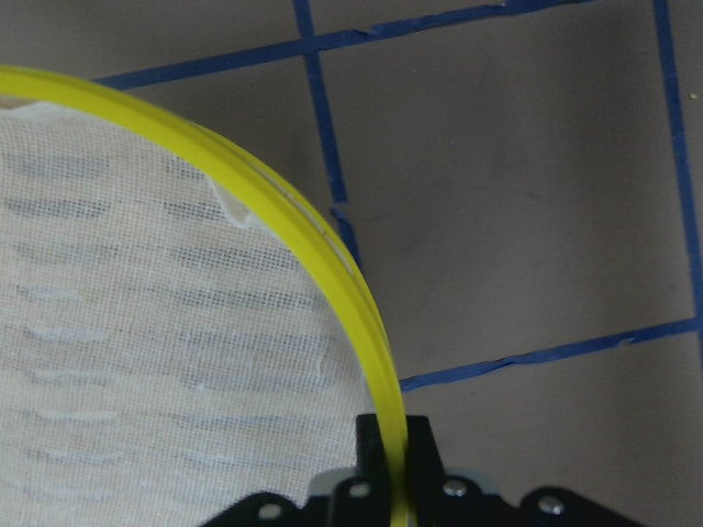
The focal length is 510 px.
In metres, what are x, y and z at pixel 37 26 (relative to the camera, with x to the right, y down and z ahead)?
(-0.199, -0.149, 0.319)

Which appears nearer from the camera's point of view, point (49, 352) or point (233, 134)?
point (49, 352)

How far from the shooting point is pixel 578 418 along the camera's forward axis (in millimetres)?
370

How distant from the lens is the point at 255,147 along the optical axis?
1.100 ft

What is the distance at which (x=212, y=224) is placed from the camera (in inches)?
6.26

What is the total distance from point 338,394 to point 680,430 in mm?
334

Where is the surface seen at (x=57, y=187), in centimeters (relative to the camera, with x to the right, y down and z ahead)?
(-8.9, -2.3, 15.4)

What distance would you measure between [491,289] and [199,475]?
0.789 feet

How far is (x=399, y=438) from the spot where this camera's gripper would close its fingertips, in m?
0.025

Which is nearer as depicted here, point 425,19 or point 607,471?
point 425,19

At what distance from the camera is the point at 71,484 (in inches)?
6.84

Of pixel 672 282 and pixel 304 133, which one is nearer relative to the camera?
pixel 304 133

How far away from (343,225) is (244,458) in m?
0.197

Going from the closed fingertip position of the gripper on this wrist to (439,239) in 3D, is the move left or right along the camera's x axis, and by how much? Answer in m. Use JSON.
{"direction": "right", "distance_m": 0.047}

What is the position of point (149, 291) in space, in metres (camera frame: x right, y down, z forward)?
(-0.065, 0.009, 0.164)

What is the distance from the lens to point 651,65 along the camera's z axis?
0.340 m

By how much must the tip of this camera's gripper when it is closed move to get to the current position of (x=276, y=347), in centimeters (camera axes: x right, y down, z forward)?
(-3.7, -3.0, 0.7)

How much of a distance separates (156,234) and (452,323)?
0.241 metres

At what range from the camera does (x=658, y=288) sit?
1.183 ft

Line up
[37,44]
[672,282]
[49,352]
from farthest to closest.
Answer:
[672,282] > [37,44] > [49,352]

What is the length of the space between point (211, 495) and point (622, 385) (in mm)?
311

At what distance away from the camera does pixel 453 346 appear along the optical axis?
359mm

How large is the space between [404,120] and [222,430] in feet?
0.779

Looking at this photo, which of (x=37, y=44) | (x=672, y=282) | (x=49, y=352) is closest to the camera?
(x=49, y=352)

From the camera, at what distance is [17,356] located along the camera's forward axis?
0.540ft

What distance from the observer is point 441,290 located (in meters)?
0.353

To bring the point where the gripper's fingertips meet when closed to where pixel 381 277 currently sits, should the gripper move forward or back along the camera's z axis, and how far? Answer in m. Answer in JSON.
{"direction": "forward", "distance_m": 0.190}
